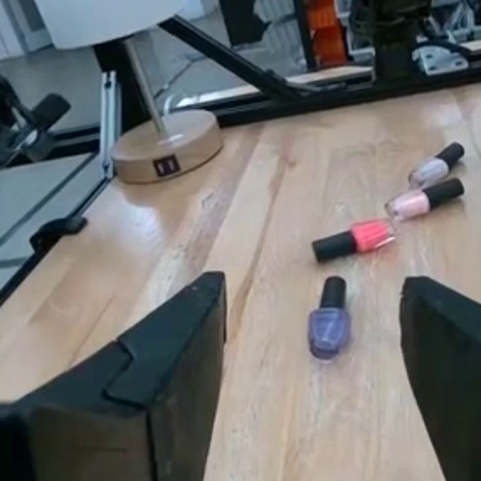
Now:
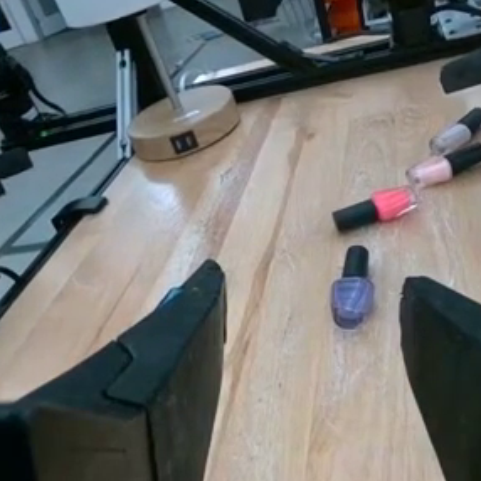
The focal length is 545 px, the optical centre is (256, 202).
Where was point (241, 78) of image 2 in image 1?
[225, 103]
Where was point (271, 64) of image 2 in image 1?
[255, 91]
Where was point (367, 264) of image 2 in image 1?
[345, 296]
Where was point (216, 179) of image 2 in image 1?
[197, 204]
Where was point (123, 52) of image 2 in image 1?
[109, 73]
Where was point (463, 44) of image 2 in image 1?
[442, 80]
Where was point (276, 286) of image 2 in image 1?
[254, 315]
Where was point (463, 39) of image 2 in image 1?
[442, 75]
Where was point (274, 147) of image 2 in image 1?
[256, 174]
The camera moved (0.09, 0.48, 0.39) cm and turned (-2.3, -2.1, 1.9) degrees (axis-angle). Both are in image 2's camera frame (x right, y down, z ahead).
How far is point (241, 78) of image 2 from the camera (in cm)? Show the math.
Same point in image 1: (225, 103)
Lens distortion: small
Corrected for the turn = (225, 103) rotated by (2.3, 2.1, -1.9) degrees = (241, 81)
Disparity in y = 81 − 78 = 3 px, too small to triangulate
Depth ≈ 75.1 cm
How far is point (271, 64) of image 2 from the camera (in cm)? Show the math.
Same point in image 1: (255, 91)
Lens distortion: small
Corrected for the turn = (255, 91) rotated by (2.3, 2.1, -1.9) degrees = (271, 68)
Disparity in y = 68 − 64 = 4 px, too small to triangulate
Depth ≈ 75.9 cm
